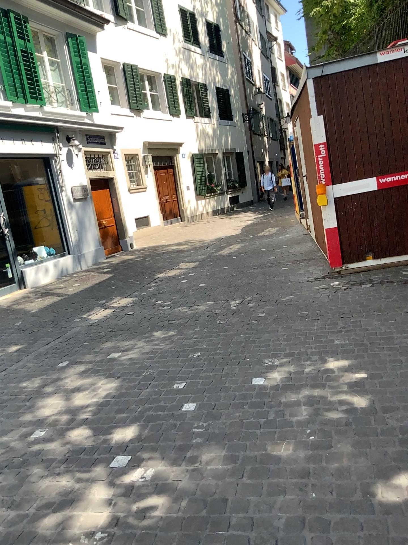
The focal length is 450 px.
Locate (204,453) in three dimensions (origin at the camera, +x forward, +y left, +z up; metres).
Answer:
(2.39, 0.00, -0.97)

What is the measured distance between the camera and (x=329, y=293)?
4.83 meters

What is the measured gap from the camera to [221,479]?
7.11 ft

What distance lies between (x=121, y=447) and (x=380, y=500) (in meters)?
1.42

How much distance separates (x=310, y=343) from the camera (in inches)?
142

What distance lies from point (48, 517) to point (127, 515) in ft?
1.31

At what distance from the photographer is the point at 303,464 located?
2.15 metres

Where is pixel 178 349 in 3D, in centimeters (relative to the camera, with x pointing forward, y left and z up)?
(405, 24, -70)

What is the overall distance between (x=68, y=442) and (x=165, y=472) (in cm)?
80

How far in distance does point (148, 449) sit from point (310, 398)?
1003 mm

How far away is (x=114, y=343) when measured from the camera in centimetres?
454

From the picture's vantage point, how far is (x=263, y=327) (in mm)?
4180

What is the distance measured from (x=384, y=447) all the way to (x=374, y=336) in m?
1.40

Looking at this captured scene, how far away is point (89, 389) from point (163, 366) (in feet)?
2.00

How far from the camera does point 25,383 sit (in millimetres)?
3881

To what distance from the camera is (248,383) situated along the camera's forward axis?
3.11 metres

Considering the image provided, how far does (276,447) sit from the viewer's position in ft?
7.64

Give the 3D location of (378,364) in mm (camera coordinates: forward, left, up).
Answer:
(2986, -1146, -614)
